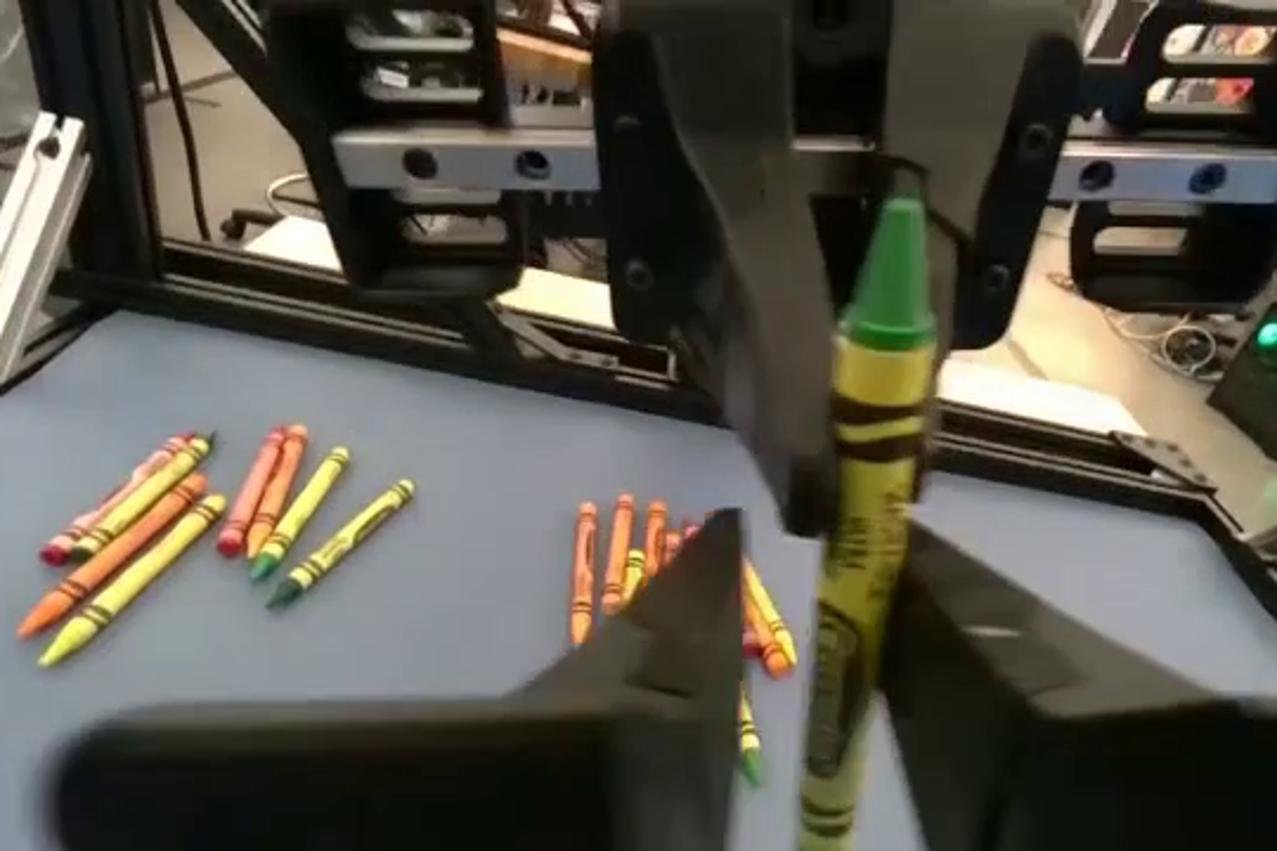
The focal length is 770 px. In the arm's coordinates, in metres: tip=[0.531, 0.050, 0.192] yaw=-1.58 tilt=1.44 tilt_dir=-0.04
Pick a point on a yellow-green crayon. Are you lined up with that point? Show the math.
Yellow-green crayon: pixel (152, 563)
Going straight down, the gripper lands: below the picture
Offset right in the picture ≈ -0.197 m
Offset up in the picture ≈ 0.148 m
Picture right, in the arm's axes = (cos(yaw), sin(yaw)) = (cos(-1.58), sin(-1.58)) = (-0.009, -1.000)
Picture up, in the arm's axes = (-sin(yaw), cos(yaw)) = (1.000, -0.009)
Move = offset right × picture right + offset up × picture up = -0.197 × (-0.009, -1.000) + 0.148 × (1.000, -0.009) = (0.150, 0.196) m
Goal = tip + move = (0.531, 0.050) + (0.150, 0.196) = (0.681, 0.246) m
Length of the move = √(0.150² + 0.196²) = 0.247 m
Lined up (within 0.02 m)? 0.247 ≥ 0.02, so no
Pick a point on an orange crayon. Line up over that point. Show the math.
Orange crayon: pixel (100, 566)
Going straight down, the gripper lands: below the picture
Offset right in the picture ≈ -0.212 m
Offset up in the picture ≈ 0.142 m
Picture right, in the arm's axes = (cos(yaw), sin(yaw)) = (cos(-1.58), sin(-1.58)) = (-0.009, -1.000)
Picture up, in the arm's axes = (-sin(yaw), cos(yaw)) = (1.000, -0.009)
Move = offset right × picture right + offset up × picture up = -0.212 × (-0.009, -1.000) + 0.142 × (1.000, -0.009) = (0.144, 0.211) m
Goal = tip + move = (0.531, 0.050) + (0.144, 0.211) = (0.675, 0.261) m
Length of the move = √(0.144² + 0.211²) = 0.255 m
Lined up already (within 0.02 m)? 0.255 ≥ 0.02, so no
